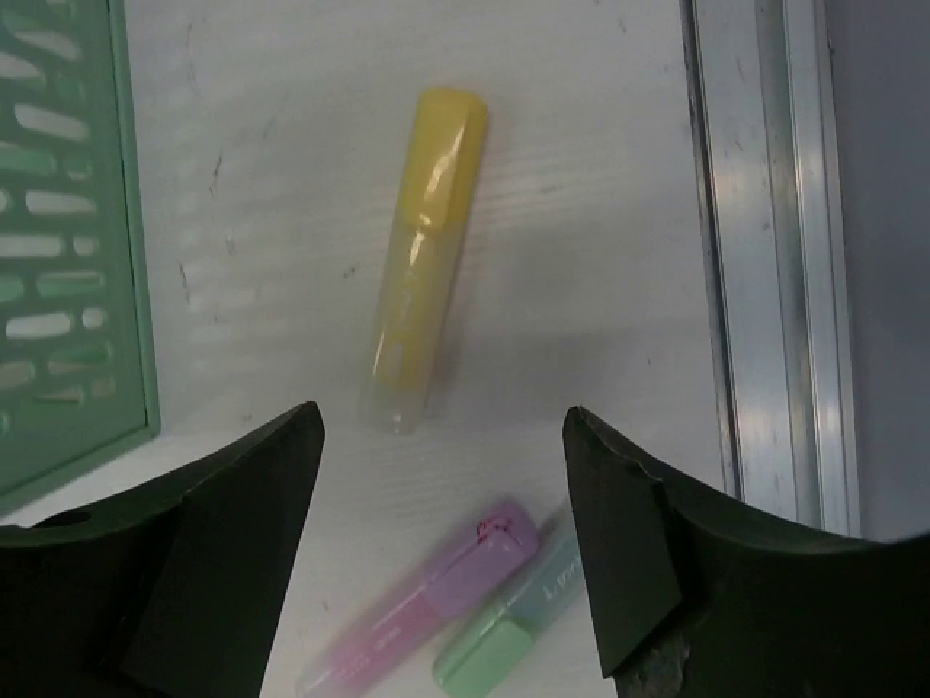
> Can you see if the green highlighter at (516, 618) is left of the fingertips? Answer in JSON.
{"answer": false}
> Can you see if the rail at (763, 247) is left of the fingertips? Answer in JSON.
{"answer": false}
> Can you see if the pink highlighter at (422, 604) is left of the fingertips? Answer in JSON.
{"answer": true}
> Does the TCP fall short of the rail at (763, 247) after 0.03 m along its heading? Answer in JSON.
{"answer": true}
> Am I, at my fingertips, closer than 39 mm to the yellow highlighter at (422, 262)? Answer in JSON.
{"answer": false}
